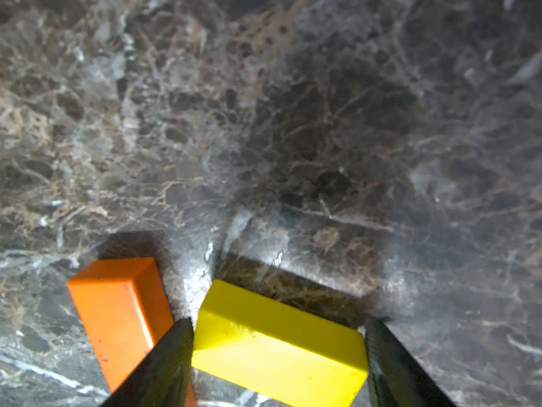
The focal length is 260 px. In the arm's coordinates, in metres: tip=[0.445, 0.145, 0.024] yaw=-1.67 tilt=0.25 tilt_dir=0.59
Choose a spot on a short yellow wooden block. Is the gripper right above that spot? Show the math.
Short yellow wooden block: pixel (281, 350)
Where the gripper would land: (276, 331)
Offset right in the image ≈ 0.002 m
Offset up in the image ≈ -0.001 m
Image right, in the arm's axes = (cos(yaw), sin(yaw)) = (cos(-1.67), sin(-1.67)) = (-0.099, -0.995)
Image up, in the arm's axes = (-sin(yaw), cos(yaw)) = (0.995, -0.099)
Move = offset right × image right + offset up × image up = 0.002 × (-0.099, -0.995) + (-0.001) × (0.995, -0.099) = (-0.001, -0.002) m
Goal = tip + move = (0.445, 0.145) + (-0.001, -0.002) = (0.444, 0.143) m
Distance to move = √((-0.001)² + (-0.002)²) = 0.002 m
Lined up (within 0.02 m)? 0.002 < 0.02, so yes
